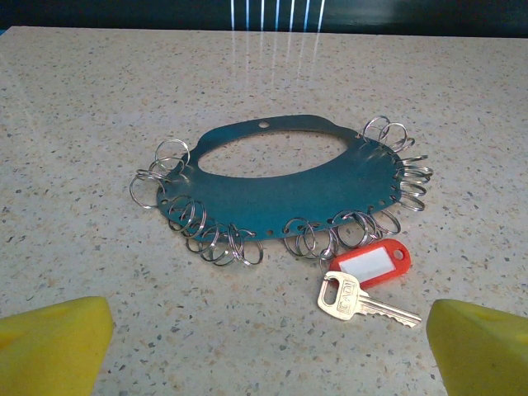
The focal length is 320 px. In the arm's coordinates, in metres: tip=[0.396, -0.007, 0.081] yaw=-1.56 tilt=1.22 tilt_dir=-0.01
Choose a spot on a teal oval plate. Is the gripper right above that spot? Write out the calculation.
Teal oval plate: pixel (272, 190)
Spot straight below the gripper: (259, 378)
Offset right in the image ≈ 0.006 m
Offset up in the image ≈ 0.114 m
Image right, in the arm's axes = (cos(yaw), sin(yaw)) = (cos(-1.56), sin(-1.56)) = (0.011, -1.000)
Image up, in the arm's axes = (-sin(yaw), cos(yaw)) = (1.000, 0.011)
Move = offset right * image right + offset up * image up = 0.006 * (0.011, -1.000) + 0.114 * (1.000, 0.011) = (0.114, -0.005) m
Target = tip + move = (0.396, -0.007) + (0.114, -0.005) = (0.510, -0.012) m
Distance to move = sqrt(0.114^2 + (-0.005)^2) = 0.114 m
Lined up (within 0.02 m)? 0.114 >= 0.02, so no
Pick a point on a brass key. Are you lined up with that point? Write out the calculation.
Brass key: pixel (355, 299)
Spot straight below the gripper: (259, 378)
Offset right in the image ≈ 0.049 m
Offset up in the image ≈ 0.038 m
Image right, in the arm's axes = (cos(yaw), sin(yaw)) = (cos(-1.56), sin(-1.56)) = (0.011, -1.000)
Image up, in the arm's axes = (-sin(yaw), cos(yaw)) = (1.000, 0.011)
Move = offset right * image right + offset up * image up = 0.049 * (0.011, -1.000) + 0.038 * (1.000, 0.011) = (0.039, -0.049) m
Target = tip + move = (0.396, -0.007) + (0.039, -0.049) = (0.435, -0.056) m
Distance to move = sqrt(0.039^2 + (-0.049)^2) = 0.063 m
Lined up (within 0.02 m)? 0.063 >= 0.02, so no
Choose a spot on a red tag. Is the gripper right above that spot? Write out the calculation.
Red tag: pixel (371, 264)
Spot straight below the gripper: (259, 378)
Offset right in the image ≈ 0.063 m
Offset up in the image ≈ 0.059 m
Image right, in the arm's axes = (cos(yaw), sin(yaw)) = (cos(-1.56), sin(-1.56)) = (0.011, -1.000)
Image up, in the arm's axes = (-sin(yaw), cos(yaw)) = (1.000, 0.011)
Move = offset right * image right + offset up * image up = 0.063 * (0.011, -1.000) + 0.059 * (1.000, 0.011) = (0.060, -0.062) m
Target = tip + move = (0.396, -0.007) + (0.060, -0.062) = (0.456, -0.069) m
Distance to move = sqrt(0.060^2 + (-0.062)^2) = 0.086 m
Lined up (within 0.02 m)? 0.086 >= 0.02, so no
